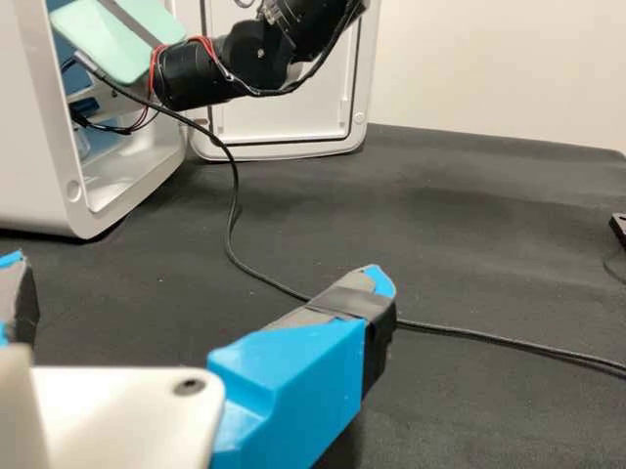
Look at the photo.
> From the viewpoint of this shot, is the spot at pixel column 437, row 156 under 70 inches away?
Yes
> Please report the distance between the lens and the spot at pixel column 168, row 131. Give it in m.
I'd estimate 0.578 meters.
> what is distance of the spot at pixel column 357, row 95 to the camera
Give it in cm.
64.4 centimeters or so.
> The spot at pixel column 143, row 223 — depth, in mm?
Roughly 448 millimeters from the viewpoint.
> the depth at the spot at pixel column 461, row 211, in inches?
Maybe 20.1 inches.
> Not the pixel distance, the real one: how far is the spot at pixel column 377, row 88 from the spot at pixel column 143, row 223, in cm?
About 52.0 centimeters apart.
